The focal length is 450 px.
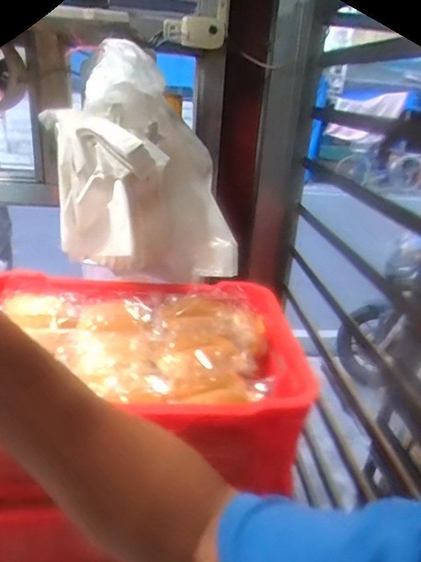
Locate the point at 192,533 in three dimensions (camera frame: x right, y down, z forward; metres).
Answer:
(-0.013, 0.176, 0.310)

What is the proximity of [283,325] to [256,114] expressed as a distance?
21.05 inches

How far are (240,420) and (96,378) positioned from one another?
0.208m

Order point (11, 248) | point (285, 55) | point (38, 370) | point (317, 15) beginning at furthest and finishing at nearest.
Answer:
point (11, 248) > point (285, 55) > point (317, 15) > point (38, 370)

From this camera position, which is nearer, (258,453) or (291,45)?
(258,453)

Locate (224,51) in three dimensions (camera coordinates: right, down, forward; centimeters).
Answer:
(2.9, -48.2, 95.7)

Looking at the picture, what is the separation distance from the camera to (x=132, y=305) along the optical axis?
0.790 m

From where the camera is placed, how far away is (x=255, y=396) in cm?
62.3

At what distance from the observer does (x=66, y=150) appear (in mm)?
766

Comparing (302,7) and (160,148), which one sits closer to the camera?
(160,148)

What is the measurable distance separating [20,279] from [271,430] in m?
0.521

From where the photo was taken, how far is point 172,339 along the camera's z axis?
2.471ft

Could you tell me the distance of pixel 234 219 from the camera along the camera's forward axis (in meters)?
1.127

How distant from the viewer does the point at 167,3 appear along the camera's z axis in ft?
3.125

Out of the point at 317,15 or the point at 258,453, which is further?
the point at 317,15

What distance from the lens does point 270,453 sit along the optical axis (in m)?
0.629

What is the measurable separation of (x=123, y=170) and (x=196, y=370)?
0.348 metres

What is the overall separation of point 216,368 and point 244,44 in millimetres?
731

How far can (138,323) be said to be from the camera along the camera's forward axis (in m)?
0.769

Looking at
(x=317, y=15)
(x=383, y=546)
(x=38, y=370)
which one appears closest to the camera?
(x=383, y=546)

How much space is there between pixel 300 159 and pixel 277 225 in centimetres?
16.5

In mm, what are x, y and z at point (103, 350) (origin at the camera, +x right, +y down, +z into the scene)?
(-163, 107, 684)

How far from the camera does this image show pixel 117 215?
769 mm
